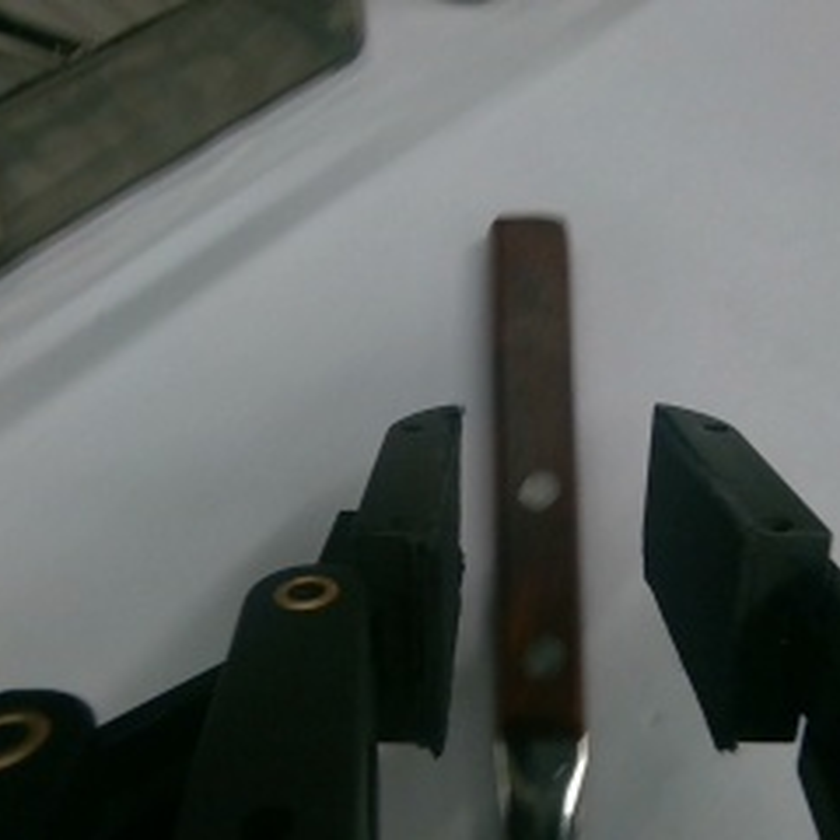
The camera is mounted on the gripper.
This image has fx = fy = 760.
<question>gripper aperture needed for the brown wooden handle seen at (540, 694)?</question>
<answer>About 1.3 centimetres.</answer>
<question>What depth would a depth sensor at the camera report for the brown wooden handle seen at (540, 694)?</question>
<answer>About 11.2 centimetres.</answer>
